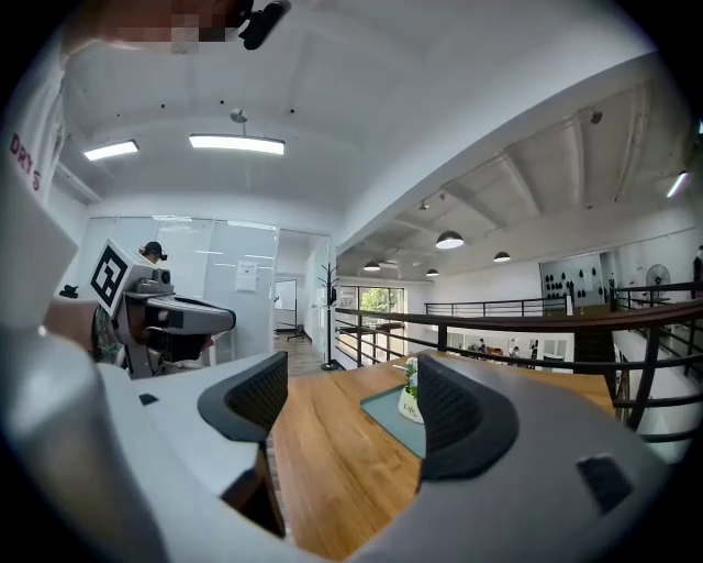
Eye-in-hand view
**Give the pixel coordinates of the coat stand.**
(x=328, y=322)

**Of pixel (x=237, y=338) and pixel (x=404, y=141), which is a longer way from the camera?**
Between pixel (x=237, y=338) and pixel (x=404, y=141), the more distant from the lens is pixel (x=237, y=338).

